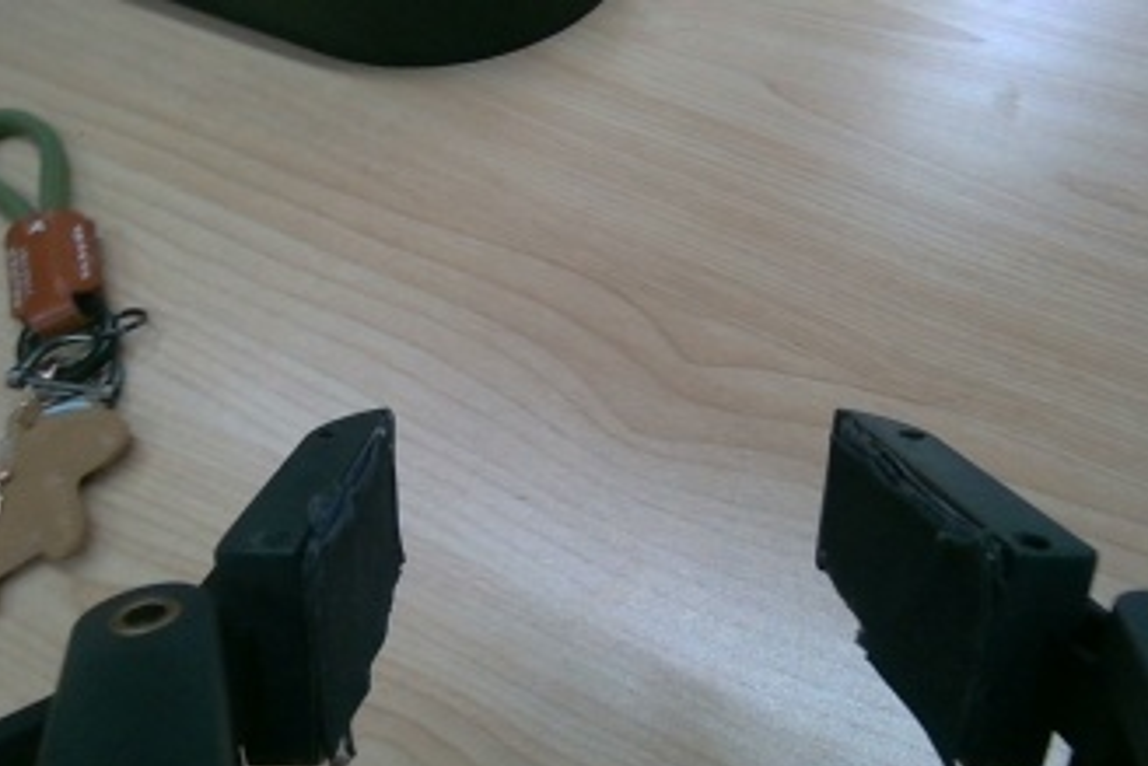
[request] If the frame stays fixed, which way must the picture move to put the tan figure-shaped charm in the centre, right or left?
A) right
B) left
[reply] A
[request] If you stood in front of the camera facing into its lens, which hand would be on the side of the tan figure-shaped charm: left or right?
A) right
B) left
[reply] A
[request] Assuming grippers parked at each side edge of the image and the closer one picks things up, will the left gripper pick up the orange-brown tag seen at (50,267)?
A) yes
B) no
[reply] A
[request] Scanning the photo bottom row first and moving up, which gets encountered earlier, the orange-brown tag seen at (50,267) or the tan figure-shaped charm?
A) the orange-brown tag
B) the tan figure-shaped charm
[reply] B
